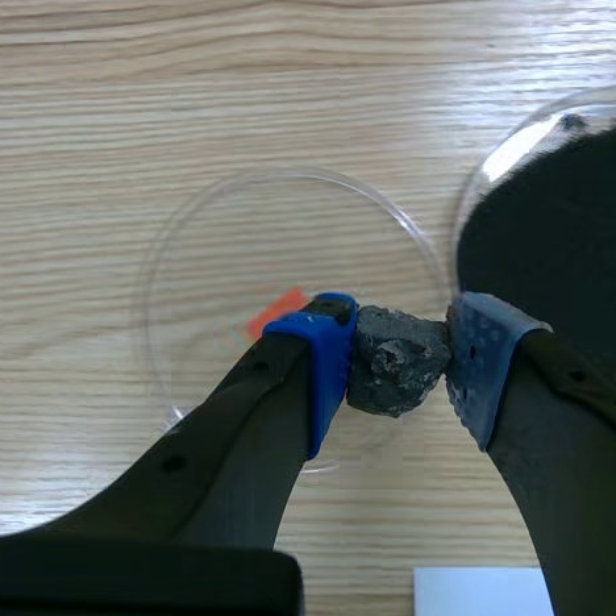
Q1. open gripper how much for the smaller dark stone at (399, 352)?
A1. 0.9 inches

Q2. Which one's further back, the white paper sheet at (446, 590) or the smaller dark stone at (399, 352)?
A2. the white paper sheet

Q3. Any idea how far the white paper sheet at (446, 590) is from the smaller dark stone at (399, 352)?
A3. 3.5 inches

